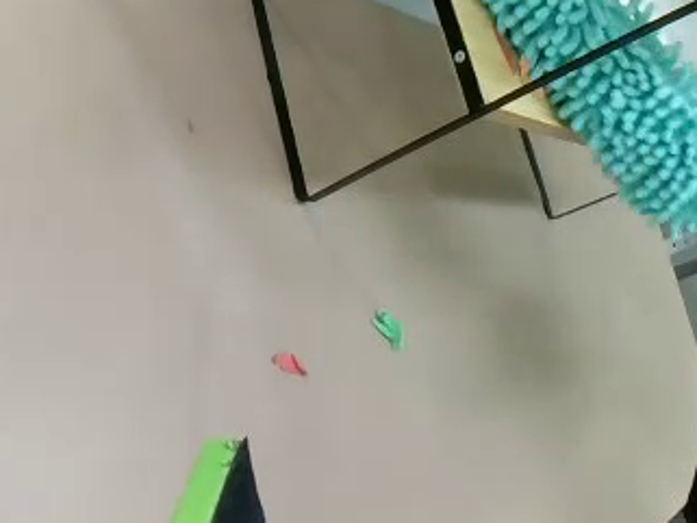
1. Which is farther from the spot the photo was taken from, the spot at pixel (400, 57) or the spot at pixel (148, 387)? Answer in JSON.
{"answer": "spot at pixel (400, 57)"}
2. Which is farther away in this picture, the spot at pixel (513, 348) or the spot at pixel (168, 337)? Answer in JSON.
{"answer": "spot at pixel (513, 348)"}
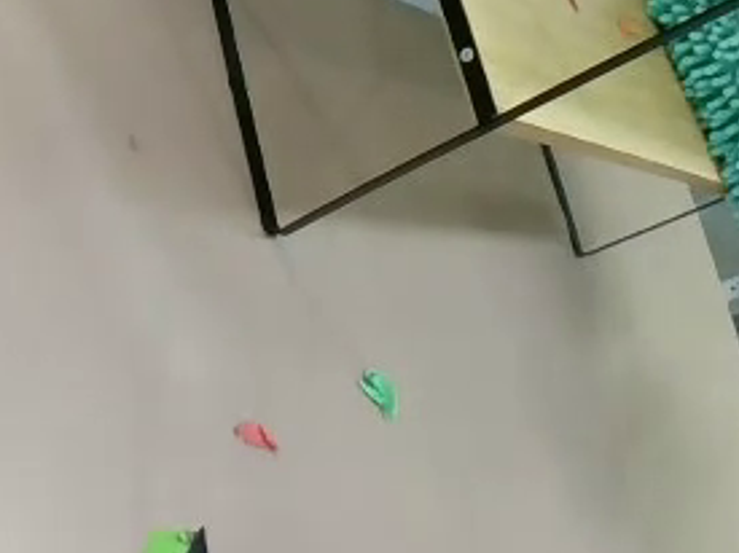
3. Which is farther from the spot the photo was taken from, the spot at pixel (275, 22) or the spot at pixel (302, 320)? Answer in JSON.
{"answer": "spot at pixel (275, 22)"}
